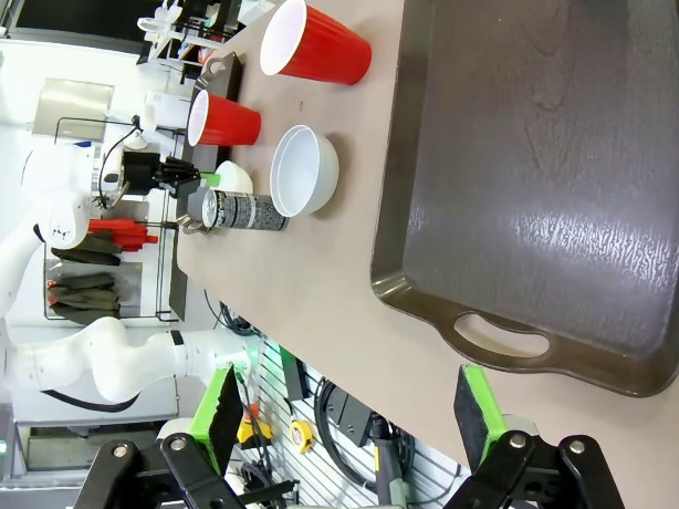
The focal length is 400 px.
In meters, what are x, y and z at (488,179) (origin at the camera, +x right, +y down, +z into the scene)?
(0.124, -0.063, 0.317)

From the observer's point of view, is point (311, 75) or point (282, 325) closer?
point (311, 75)

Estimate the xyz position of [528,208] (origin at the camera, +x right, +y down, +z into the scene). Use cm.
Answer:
(14.6, -3.6, 28.8)

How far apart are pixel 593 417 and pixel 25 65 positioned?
4515mm

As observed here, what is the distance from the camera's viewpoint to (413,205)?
385 mm

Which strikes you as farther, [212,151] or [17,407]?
[17,407]

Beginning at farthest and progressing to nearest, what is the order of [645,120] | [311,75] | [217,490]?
[311,75], [645,120], [217,490]

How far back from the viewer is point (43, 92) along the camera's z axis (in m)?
2.894

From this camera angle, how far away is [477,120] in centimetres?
32.5

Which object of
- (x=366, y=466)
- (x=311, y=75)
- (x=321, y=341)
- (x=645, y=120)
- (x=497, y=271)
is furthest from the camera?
(x=366, y=466)

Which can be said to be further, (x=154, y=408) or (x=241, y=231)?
(x=154, y=408)

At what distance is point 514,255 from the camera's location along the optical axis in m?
0.297

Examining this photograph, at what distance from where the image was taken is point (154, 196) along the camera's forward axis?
12.290ft

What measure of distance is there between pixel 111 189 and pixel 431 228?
50.3 centimetres

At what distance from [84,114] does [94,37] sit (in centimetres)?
82.5

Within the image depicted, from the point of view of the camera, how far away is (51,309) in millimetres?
3259

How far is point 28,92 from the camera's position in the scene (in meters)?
2.798

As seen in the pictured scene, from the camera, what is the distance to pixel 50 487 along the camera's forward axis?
10.466 ft

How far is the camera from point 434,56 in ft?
1.195

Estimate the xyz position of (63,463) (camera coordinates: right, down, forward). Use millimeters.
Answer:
(-3262, 2445, 3475)

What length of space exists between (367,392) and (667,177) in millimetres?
361

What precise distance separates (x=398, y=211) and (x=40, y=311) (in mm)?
4219

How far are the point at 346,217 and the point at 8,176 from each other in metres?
4.021
